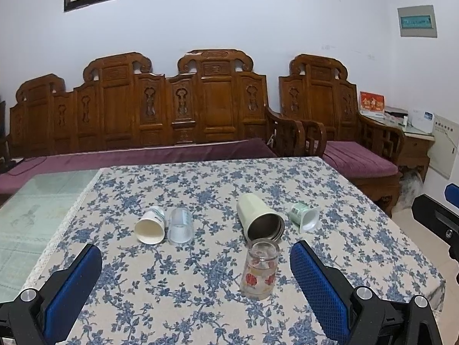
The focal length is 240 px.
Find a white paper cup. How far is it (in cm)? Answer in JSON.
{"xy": [151, 226], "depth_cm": 52.4}
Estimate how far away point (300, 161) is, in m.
0.947
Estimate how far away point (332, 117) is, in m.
1.559
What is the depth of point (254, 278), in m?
0.357
